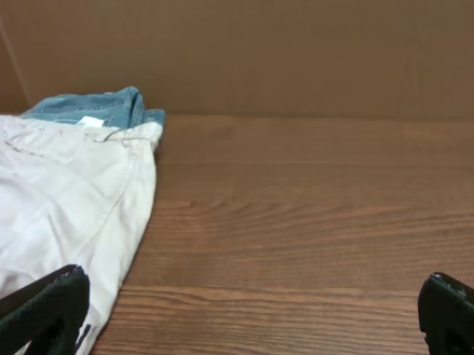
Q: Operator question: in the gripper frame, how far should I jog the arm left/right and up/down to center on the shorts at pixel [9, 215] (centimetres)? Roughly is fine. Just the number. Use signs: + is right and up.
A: (-24, -12)
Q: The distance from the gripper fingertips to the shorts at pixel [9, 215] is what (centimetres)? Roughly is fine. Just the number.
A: 33
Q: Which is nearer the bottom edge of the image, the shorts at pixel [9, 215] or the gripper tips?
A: the gripper tips
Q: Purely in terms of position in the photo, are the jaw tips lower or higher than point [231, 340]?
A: higher
